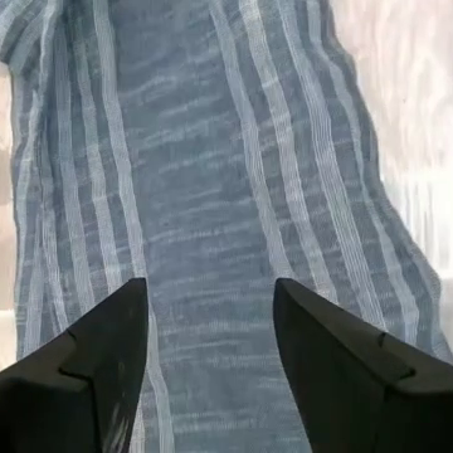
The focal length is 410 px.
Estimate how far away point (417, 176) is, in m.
0.186
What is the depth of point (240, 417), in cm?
20.4
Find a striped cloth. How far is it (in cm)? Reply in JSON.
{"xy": [198, 181], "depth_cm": 22.9}
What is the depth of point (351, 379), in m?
0.067
